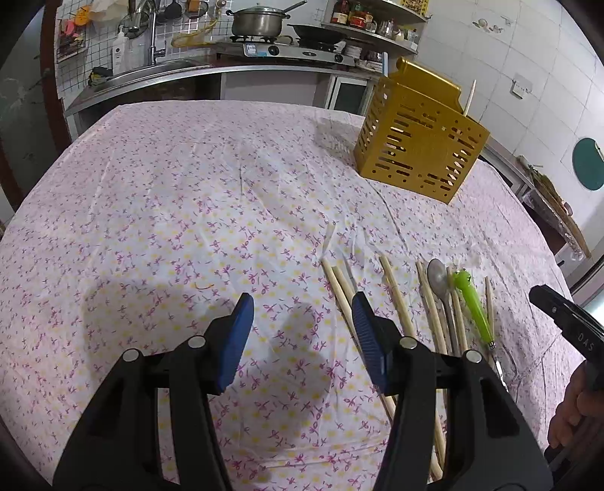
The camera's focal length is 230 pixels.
Prompt: Find the difference in distance from the camera, the spot at column 412, row 192 versus the spot at column 177, row 239. Give it in mm.
Response: 120

Prompt: At what distance from the camera does the spot at column 493, row 298 appear, in mm?
Response: 197

Prompt: From this vantage point, how far off is the spot at column 382, row 87, in mm?
Response: 227

